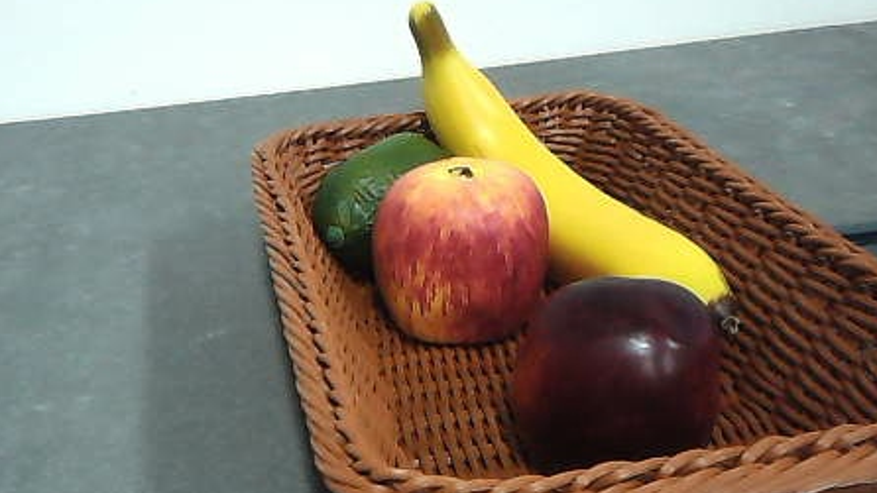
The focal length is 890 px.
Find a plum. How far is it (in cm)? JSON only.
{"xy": [620, 370], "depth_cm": 26.0}
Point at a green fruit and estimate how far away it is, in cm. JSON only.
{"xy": [368, 195], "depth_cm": 38.6}
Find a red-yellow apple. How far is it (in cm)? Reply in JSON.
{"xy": [461, 248], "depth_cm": 32.6}
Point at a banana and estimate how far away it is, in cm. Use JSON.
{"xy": [557, 195], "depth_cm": 37.5}
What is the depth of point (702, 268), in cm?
32.7
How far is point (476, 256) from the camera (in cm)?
32.7
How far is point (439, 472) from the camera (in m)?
0.300
